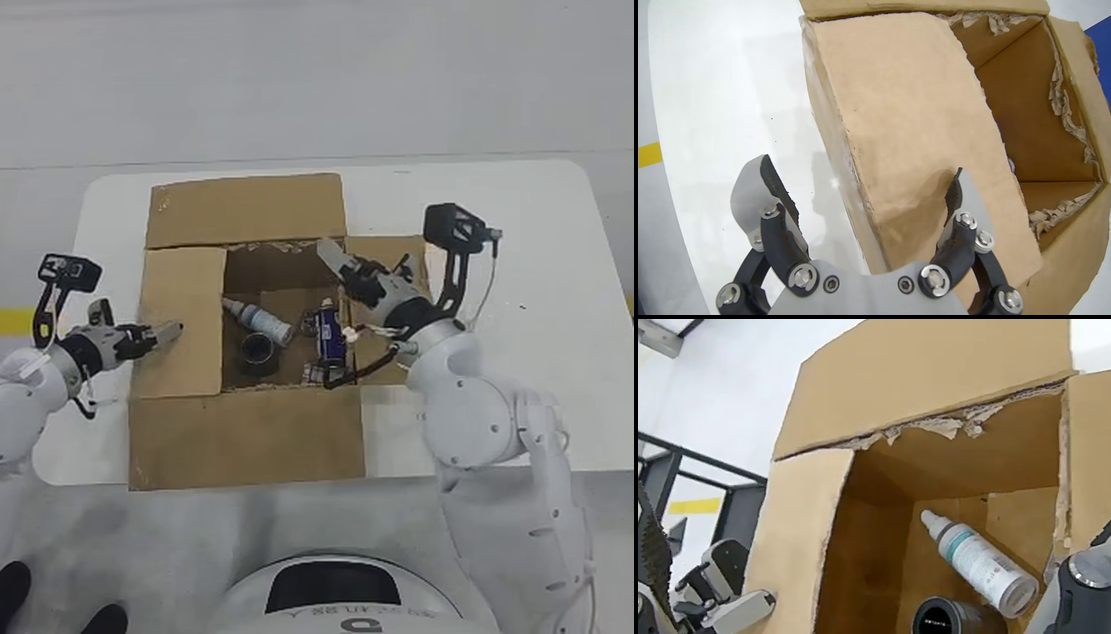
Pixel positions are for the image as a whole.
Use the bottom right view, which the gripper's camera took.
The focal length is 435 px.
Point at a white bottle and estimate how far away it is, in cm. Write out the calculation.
Position in the image: (978, 558)
Edge pixels: (960, 575), (990, 541)
Apparent span = sqrt((990 - 960)^2 + (575 - 541)^2) = 45 px
True span: about 4.0 cm
Depth = focal length * true span / apparent span = 435 * 4.0 / 45 = 38.7 cm
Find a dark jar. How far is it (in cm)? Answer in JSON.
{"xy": [958, 628], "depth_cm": 34.3}
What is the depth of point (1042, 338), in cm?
25.7
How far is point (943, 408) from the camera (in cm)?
29.7
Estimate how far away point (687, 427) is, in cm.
350.3
